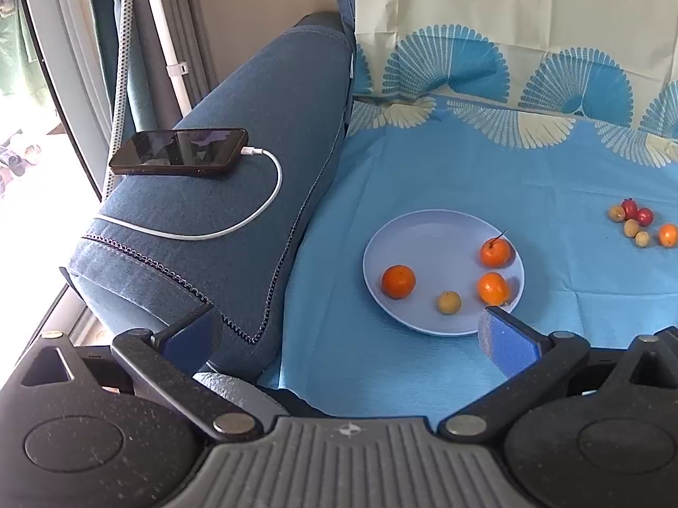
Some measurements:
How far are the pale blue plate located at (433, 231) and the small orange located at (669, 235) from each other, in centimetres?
~38.8 cm

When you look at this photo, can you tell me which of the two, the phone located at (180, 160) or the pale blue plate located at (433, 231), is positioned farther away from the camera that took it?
the pale blue plate

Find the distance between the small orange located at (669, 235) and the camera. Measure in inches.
~18.4 in

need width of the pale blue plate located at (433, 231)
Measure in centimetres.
~20.1 cm

